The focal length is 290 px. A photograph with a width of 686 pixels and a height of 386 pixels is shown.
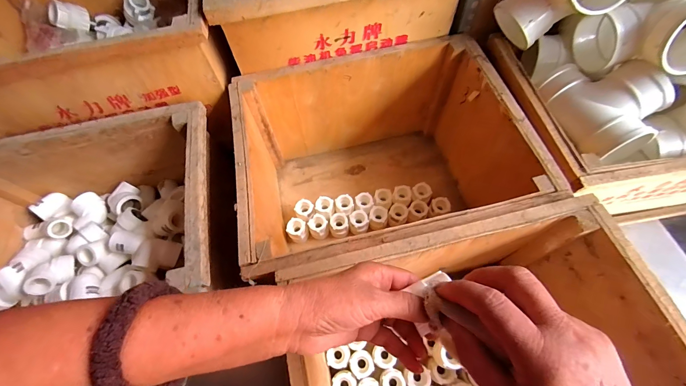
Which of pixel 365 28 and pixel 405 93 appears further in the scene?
pixel 405 93

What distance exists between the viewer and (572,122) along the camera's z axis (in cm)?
43.1

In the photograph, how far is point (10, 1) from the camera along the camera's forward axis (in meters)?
0.591

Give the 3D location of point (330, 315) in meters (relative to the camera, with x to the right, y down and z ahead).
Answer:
(-0.009, 0.087, 0.209)

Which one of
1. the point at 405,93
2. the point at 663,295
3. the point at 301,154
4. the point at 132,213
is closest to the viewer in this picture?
the point at 663,295

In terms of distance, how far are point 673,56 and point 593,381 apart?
1.669 feet

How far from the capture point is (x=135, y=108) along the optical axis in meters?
0.496

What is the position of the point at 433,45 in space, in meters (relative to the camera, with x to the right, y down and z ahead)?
(0.165, -0.269, 0.538)

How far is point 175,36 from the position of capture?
405 mm

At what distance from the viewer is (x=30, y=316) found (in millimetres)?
183

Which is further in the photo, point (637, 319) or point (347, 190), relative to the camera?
point (347, 190)

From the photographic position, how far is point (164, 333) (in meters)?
0.190

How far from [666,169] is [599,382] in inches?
15.66

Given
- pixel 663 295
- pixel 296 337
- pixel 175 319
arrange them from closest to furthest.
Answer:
pixel 175 319 → pixel 296 337 → pixel 663 295

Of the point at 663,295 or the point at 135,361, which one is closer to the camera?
the point at 135,361

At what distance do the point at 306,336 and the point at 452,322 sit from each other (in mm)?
107

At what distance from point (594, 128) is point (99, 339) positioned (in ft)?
1.883

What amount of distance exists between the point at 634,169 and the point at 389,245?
348mm

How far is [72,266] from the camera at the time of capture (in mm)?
478

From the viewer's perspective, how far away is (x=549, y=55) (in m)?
0.497

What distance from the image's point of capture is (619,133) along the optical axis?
390 mm

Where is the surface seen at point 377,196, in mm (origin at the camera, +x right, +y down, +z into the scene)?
(72, 7, 626)

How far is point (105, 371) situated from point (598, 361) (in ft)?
0.924
